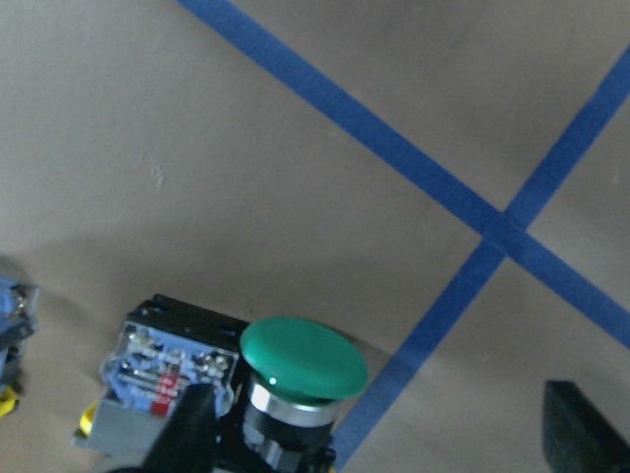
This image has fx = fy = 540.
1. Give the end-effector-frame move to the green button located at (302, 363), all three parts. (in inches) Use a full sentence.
Measured from the fingertips in the gripper frame, the green button located at (302, 363) lies 0.9 inches left, 0.6 inches up and 0.6 inches back.
